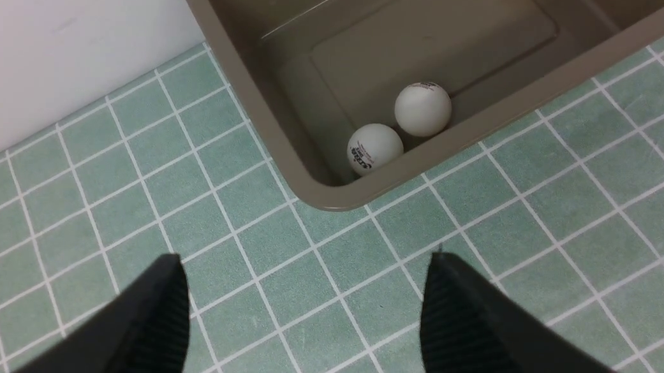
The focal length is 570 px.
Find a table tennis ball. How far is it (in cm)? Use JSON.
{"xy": [423, 99], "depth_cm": 40.8}
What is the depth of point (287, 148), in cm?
35.0
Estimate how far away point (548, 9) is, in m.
0.452
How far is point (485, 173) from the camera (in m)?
0.413
